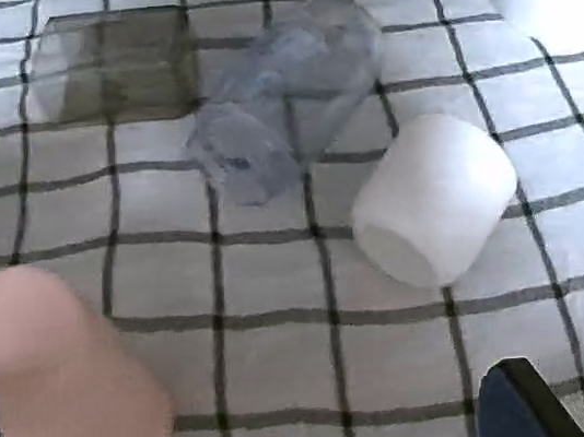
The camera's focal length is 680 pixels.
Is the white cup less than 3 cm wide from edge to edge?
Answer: nope
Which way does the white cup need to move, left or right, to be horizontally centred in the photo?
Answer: left
